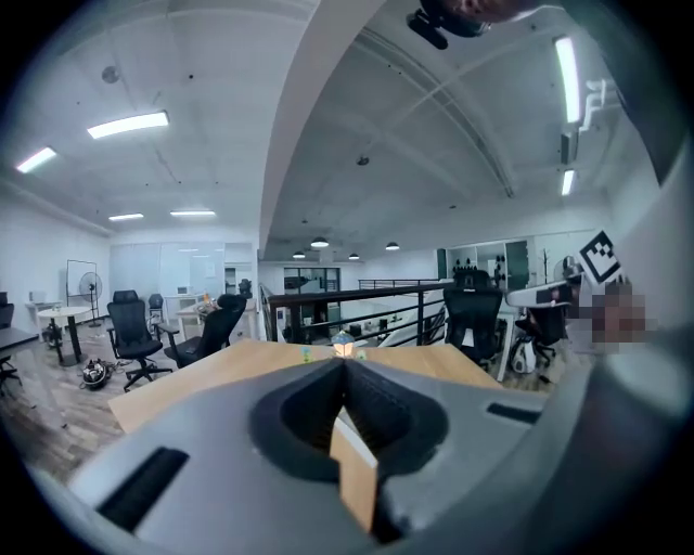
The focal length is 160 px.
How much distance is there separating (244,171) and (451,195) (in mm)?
5305

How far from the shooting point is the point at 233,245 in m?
4.288

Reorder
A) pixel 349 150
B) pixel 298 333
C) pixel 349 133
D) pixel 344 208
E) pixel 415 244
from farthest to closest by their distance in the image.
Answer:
1. pixel 415 244
2. pixel 344 208
3. pixel 349 150
4. pixel 349 133
5. pixel 298 333

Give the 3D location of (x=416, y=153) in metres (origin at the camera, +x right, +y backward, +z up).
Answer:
(1.340, -2.509, 2.347)

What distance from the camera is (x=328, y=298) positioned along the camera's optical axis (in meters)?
1.177

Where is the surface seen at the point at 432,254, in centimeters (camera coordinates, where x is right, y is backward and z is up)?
(343.7, -604.9, 93.0)

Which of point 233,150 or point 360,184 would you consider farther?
point 360,184

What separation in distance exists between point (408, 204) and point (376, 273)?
3.369 meters

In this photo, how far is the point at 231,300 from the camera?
115.8cm

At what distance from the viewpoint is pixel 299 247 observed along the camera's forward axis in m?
6.507

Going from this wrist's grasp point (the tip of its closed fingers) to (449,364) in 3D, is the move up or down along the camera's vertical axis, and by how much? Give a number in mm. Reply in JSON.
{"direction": "down", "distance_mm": 308}

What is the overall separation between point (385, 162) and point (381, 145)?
450 millimetres

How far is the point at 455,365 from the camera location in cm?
54.4

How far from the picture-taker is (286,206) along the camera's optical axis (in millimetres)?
4229

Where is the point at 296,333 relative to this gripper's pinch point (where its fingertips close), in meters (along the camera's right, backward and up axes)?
(-0.345, -0.951, -0.330)

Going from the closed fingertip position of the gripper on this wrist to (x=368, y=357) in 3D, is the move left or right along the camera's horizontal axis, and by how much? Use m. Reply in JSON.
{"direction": "right", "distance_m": 0.093}

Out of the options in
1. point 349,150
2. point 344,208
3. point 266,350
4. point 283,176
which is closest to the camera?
point 266,350

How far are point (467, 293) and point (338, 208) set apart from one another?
4.270 m

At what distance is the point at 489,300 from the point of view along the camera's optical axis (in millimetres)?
1070

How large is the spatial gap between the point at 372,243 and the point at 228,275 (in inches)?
220.41

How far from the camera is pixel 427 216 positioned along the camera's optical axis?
5191 millimetres

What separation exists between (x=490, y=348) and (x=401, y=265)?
18.977 ft

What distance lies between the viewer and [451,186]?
136.88 inches

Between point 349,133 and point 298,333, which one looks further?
point 349,133

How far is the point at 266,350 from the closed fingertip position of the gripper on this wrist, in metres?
0.842

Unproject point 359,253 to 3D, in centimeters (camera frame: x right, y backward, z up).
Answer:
(60.6, -721.5, 108.8)

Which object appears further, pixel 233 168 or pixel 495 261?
pixel 495 261
